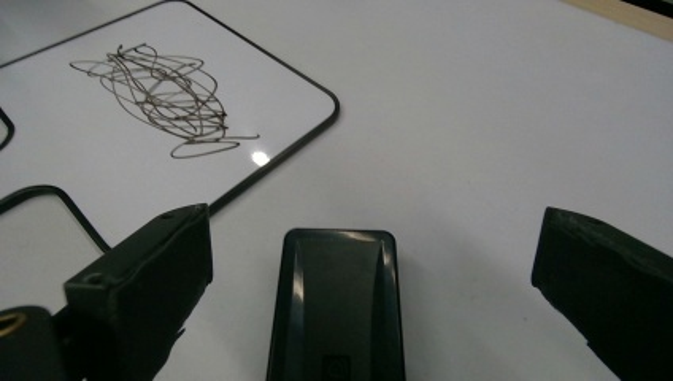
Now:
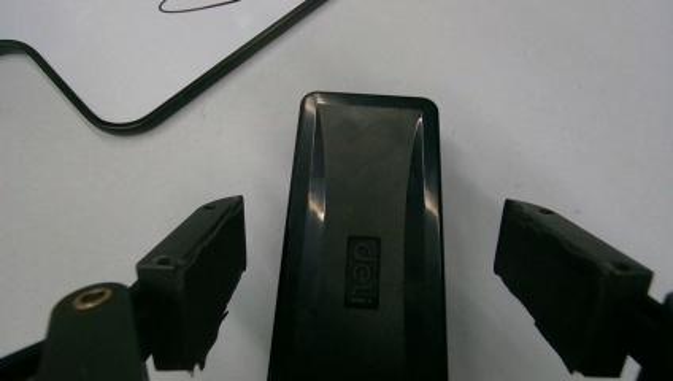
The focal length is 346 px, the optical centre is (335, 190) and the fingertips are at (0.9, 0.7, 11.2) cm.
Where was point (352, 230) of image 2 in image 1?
[327, 349]
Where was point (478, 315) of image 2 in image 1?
out of view
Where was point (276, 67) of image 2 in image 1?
[265, 200]
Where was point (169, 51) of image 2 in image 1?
[175, 190]
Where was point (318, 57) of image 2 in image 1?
[299, 191]
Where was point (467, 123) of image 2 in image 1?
[425, 243]
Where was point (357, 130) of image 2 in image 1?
[329, 260]
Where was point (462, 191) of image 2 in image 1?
[424, 303]
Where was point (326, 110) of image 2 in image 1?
[304, 243]
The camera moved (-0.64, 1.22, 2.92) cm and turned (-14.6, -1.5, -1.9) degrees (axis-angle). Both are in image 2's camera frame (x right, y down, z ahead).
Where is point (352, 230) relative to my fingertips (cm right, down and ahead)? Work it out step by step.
Match in image 1: (327, 349)
Lens distortion: small
With the camera's turn undone = (327, 349) rotated by (14.6, 1.5, 1.9) degrees = (333, 251)
Shift in y = 251 - 230 = 21 px
Pixels from centre = 251 - 190 = 61 px
Depth = (focal length · move down - pixels from centre · move ahead) / shift = (346 · 1.22 - 61 · 2.92) / 21 = (422.12 - 178.12) / 21 = 244 / 21 = 11.6 cm
Right of the camera = (x - centre x) · depth / focal length = (352 - 335) · 11.6 / 346 = 0.6 cm
Down from the camera = (y - centre y) · depth / focal length = (230 - 190) · 11.6 / 346 = 1.3 cm
From the fingertips = (right, down, depth) - fingertips = (0.6, 1.3, 11.6) - (0.9, 0.7, 11.2) = (-0.3, 0.6, 0.4) cm
Would closing now pinch that exact spot? yes
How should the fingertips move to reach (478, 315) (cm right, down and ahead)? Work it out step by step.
Match in image 1: out of view, so can't triangulate
Depth ≈ 12.4 cm
Right of the camera = (x - centre x) · depth / focal length = (478 - 335) · 12.4 / 346 = 5.1 cm
Down from the camera = (y - centre y) · depth / focal length = (315 - 190) · 12.4 / 346 = 4.5 cm
From the fingertips = (right, down, depth) - fingertips = (5.1, 4.5, 12.4) - (0.9, 0.7, 11.2) = (4.2, 3.8, 1.2) cm
Would closing now pinch that exact spot? no
